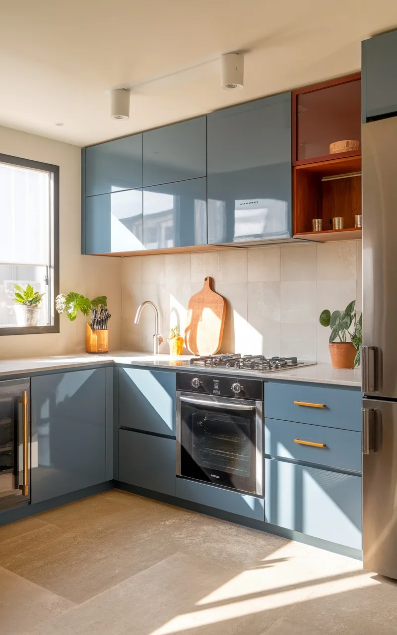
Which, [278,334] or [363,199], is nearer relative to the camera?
[363,199]

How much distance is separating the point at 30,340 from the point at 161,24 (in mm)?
2336

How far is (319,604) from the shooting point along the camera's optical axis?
2252 millimetres

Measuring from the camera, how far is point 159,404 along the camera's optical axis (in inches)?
134

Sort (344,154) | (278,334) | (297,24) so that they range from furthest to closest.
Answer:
(278,334) → (344,154) → (297,24)

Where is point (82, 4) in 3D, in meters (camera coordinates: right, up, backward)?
(-0.46, 1.24, -2.15)

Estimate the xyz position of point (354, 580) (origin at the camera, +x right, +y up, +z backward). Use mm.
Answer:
(707, -1191, -2453)

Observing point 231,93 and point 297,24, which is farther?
point 231,93

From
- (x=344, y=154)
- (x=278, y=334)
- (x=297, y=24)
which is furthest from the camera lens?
(x=278, y=334)

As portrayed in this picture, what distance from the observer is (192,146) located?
346cm

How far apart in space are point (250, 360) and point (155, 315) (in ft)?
3.94

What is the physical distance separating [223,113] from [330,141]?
0.75m

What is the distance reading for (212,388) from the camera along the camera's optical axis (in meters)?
3.09

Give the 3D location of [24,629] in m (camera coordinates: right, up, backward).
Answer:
(-0.67, -1.21, -2.09)

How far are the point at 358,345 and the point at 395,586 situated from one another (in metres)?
1.18

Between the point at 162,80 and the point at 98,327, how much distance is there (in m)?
1.91

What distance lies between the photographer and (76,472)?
3416 millimetres

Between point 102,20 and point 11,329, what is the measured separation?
2.15 meters

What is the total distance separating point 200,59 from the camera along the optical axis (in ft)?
8.68

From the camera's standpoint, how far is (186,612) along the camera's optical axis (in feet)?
7.18

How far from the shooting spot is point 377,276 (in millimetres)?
2408

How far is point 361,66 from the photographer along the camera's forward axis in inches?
104

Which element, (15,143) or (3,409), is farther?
(15,143)
